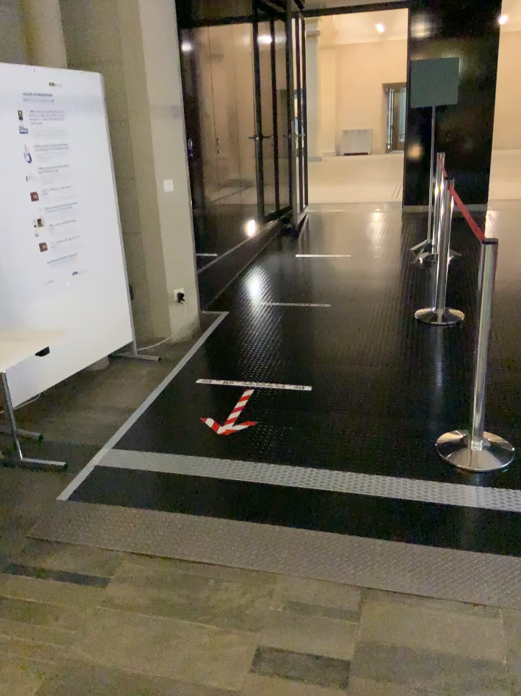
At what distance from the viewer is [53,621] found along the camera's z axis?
6.81 ft

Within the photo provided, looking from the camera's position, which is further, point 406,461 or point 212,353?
point 212,353

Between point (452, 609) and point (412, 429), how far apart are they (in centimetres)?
116

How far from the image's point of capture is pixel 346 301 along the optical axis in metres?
4.95

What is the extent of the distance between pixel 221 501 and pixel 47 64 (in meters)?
2.80

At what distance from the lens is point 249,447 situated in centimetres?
303

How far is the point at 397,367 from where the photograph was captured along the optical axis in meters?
3.76

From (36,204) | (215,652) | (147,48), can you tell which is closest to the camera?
(215,652)

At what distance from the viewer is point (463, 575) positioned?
7.11 feet

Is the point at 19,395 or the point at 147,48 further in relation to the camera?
the point at 147,48

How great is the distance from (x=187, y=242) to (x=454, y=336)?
6.99ft

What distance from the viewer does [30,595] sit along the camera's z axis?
2.19 meters

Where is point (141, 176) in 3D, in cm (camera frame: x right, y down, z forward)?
(-85, -123, 433)

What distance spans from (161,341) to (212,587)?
2.77m

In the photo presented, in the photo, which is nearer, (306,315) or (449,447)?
(449,447)

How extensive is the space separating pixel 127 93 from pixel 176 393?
6.93 feet

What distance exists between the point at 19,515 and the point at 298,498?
122cm

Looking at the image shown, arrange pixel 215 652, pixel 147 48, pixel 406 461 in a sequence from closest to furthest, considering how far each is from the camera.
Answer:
pixel 215 652 < pixel 406 461 < pixel 147 48

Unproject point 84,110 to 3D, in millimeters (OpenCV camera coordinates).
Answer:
(-1087, -1465, 3719)

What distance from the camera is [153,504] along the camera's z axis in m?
2.66

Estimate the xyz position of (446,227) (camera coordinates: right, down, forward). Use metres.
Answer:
(1.34, -0.86, 4.33)

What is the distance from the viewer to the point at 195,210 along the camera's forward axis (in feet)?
15.9

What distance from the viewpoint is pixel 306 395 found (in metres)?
3.46
